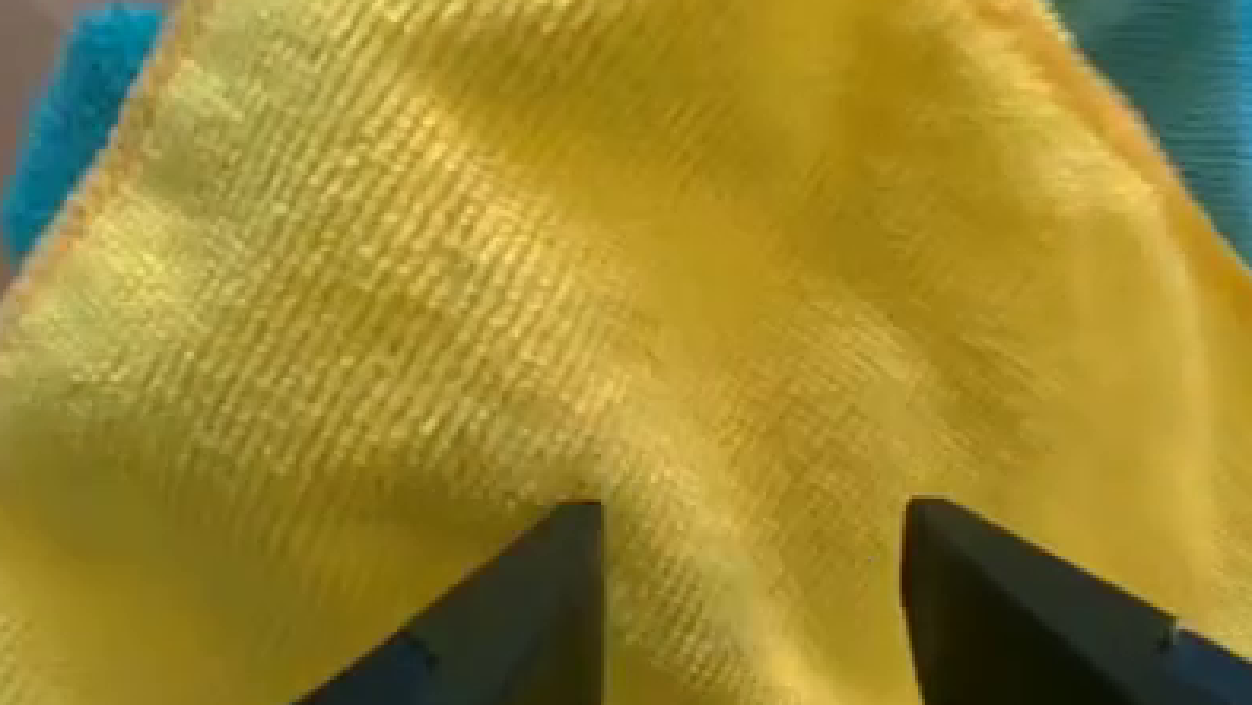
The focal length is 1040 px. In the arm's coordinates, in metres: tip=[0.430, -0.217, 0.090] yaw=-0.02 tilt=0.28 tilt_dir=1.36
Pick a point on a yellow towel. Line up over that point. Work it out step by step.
Yellow towel: pixel (653, 242)
Spot straight below the gripper: (754, 518)
Gap right in the image ≈ -0.013 m
Gap up in the image ≈ 0.032 m
Image right, in the arm's axes = (cos(yaw), sin(yaw)) = (cos(-0.02), sin(-0.02)) = (1.000, -0.020)
Image up, in the arm's axes = (-sin(yaw), cos(yaw)) = (0.020, 1.000)
Move = gap right × image right + gap up × image up = -0.013 × (1.000, -0.020) + 0.032 × (0.020, 1.000) = (-0.012, 0.032) m
Goal = tip + move = (0.430, -0.217) + (-0.012, 0.032) = (0.418, -0.185) m
Length of the move = √((-0.012)² + 0.032²) = 0.034 m
Lined up before moving (within 0.02 m)? 0.034 ≥ 0.02, so no
